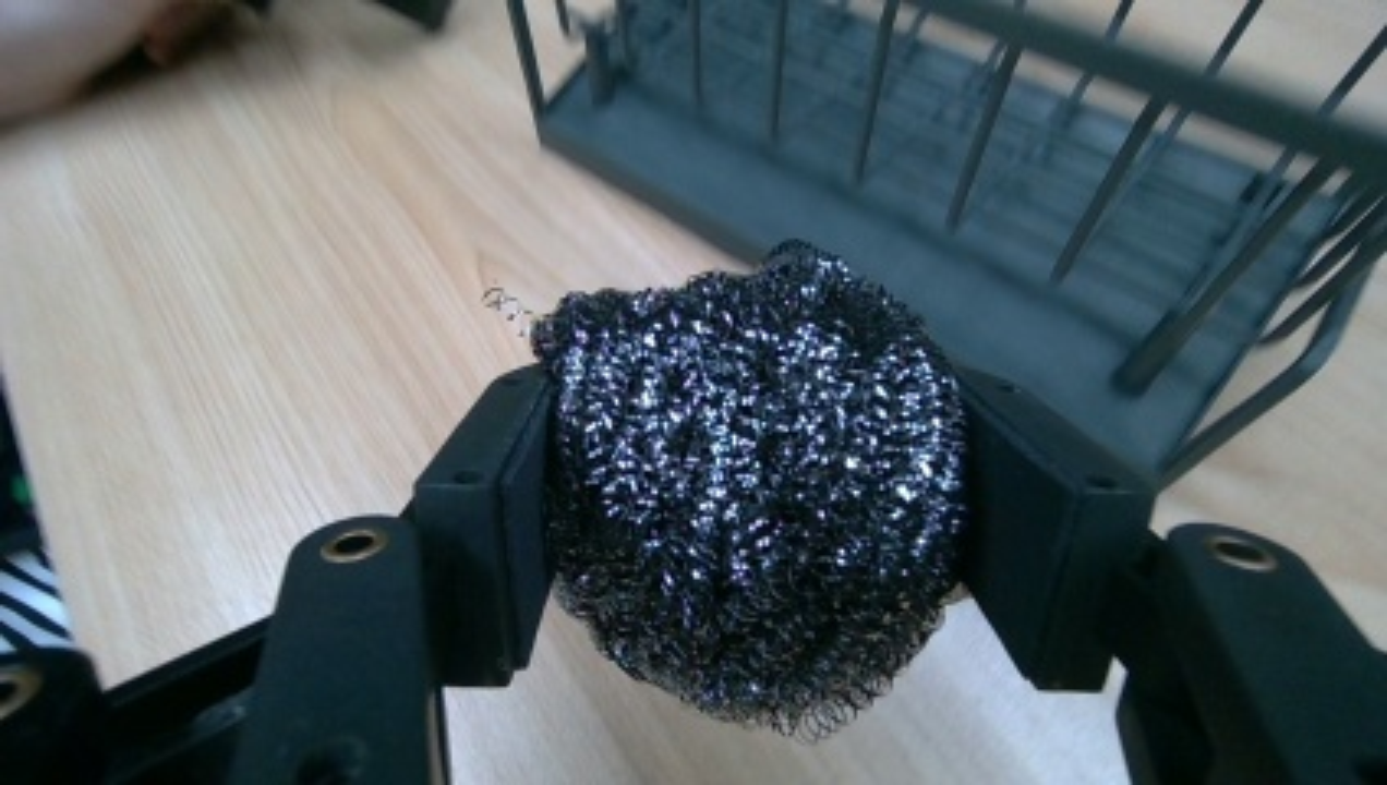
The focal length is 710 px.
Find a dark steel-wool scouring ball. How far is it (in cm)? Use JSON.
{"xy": [757, 515], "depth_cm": 8.1}
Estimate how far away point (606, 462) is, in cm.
8.5
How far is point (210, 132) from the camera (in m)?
0.283
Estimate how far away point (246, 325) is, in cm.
22.7
